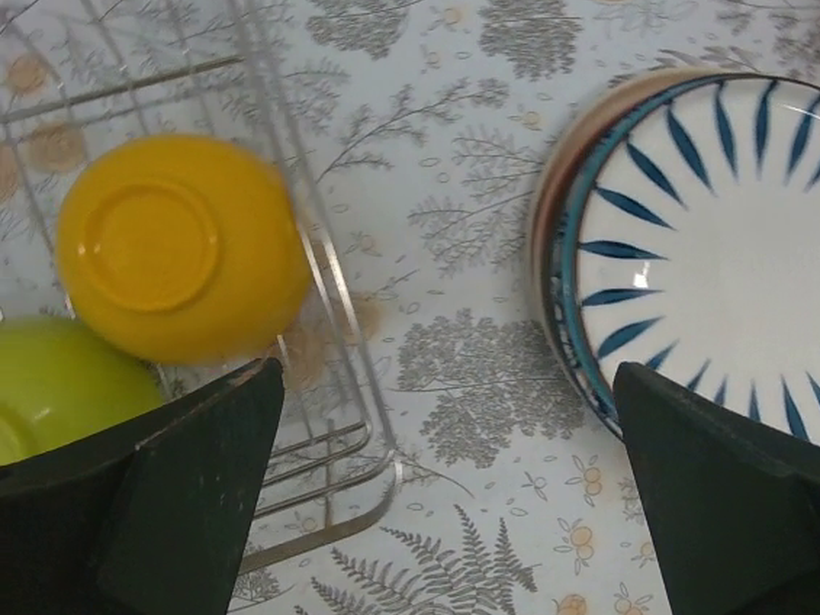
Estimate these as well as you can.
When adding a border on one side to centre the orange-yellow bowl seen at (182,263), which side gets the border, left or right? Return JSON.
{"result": "left"}
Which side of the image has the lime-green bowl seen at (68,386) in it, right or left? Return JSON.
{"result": "left"}
